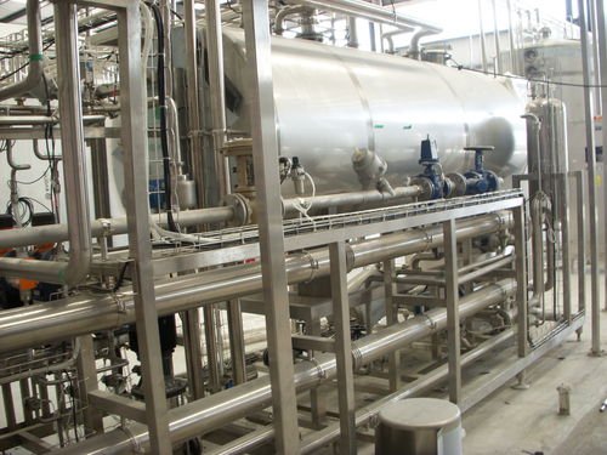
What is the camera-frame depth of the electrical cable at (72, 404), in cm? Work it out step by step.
Opposite edges: (70, 369), (74, 440)
Actual span parallel to the image plane ≈ 26.6 cm
Apparent span = √((74 − 70)² + (440 − 369)²) = 71 px
Focal length ≈ 670 px
Depth = focal length × actual span / apparent span = 670 × 26.6 / 71 = 251.0 cm
